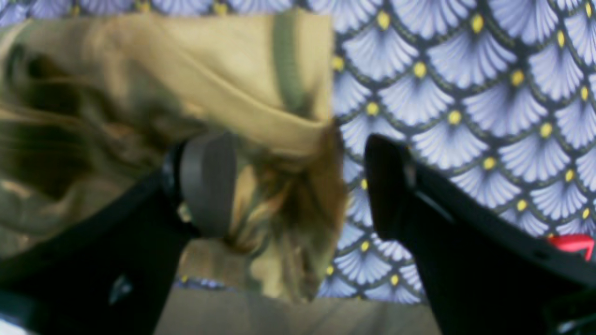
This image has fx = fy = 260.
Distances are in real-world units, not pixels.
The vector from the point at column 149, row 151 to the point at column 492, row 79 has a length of 158 mm.
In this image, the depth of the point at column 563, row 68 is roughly 111 mm.
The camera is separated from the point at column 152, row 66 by 103 mm.
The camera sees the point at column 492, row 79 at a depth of 116 mm.
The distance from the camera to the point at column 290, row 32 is 96 mm.
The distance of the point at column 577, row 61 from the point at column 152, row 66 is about 182 mm.
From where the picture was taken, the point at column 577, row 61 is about 110 mm away.
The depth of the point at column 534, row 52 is 111 mm.
